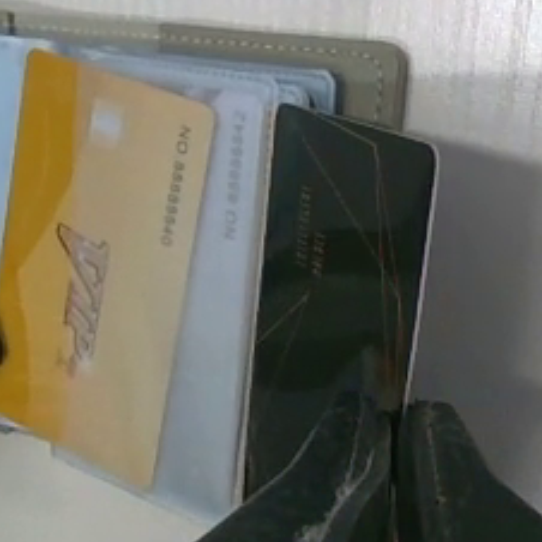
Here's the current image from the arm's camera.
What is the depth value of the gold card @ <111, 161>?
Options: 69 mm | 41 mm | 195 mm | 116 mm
195 mm
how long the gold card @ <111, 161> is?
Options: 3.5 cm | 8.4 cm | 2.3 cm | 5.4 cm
8.4 cm
